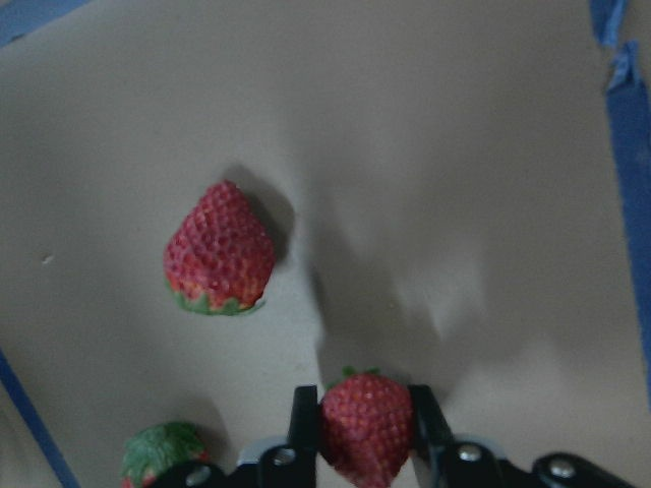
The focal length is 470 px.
| the small red strawberry seen at (218, 258) left or right of hand | left |
| the small red strawberry seen at (218, 258) vertical displacement from end effector boresight, wrist camera (millimeters; count down as positive) | -57 |
